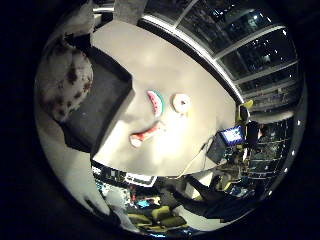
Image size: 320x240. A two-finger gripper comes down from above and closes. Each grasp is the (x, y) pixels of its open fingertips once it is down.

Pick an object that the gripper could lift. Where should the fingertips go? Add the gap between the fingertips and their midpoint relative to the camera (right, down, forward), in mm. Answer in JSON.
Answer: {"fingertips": [[151, 104], [164, 100]], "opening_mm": 76, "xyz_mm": [-59, 13, 389]}

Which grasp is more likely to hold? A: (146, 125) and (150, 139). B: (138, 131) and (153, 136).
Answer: A

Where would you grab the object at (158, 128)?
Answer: [[147, 126], [147, 140]]

